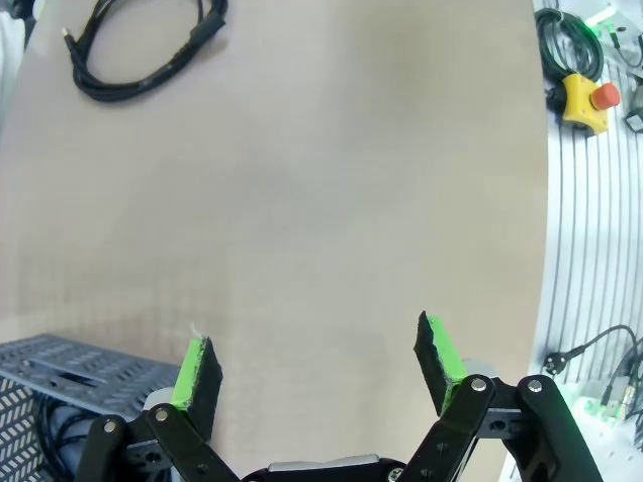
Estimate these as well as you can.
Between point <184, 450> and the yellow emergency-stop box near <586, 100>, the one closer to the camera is point <184, 450>.
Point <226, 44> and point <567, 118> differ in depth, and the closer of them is point <226, 44>.
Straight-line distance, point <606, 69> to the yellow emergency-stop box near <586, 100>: 7.0 inches.
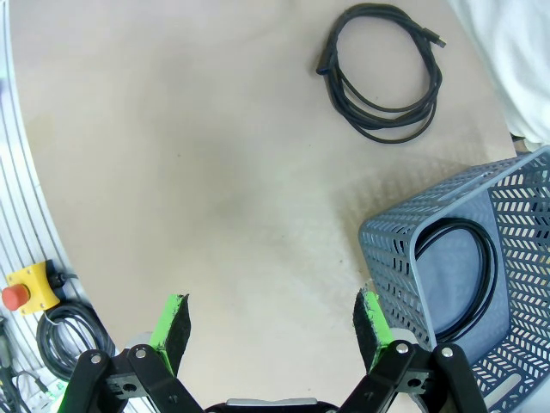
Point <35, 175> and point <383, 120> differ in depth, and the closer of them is point <383, 120>.
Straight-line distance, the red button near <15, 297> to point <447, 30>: 28.6 inches.
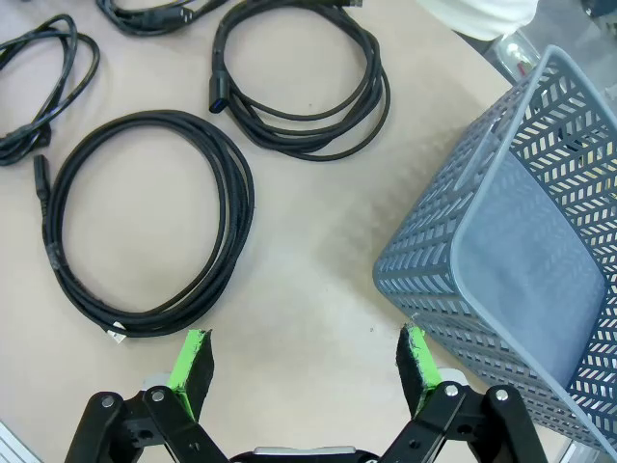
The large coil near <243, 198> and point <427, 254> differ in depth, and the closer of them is point <427, 254>.
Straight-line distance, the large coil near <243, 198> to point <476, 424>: 8.1 inches.
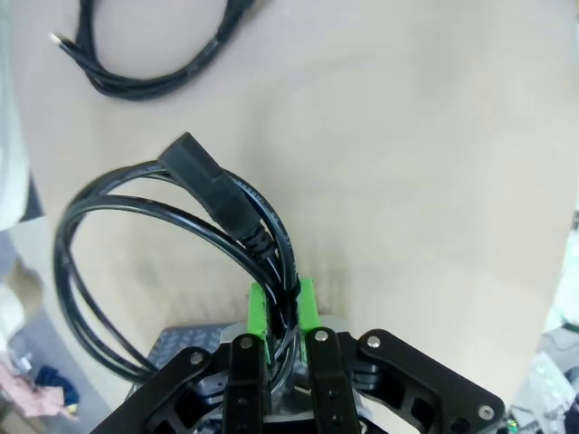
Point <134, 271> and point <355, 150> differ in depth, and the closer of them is point <355, 150>.
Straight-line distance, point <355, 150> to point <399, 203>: 2.5 inches.
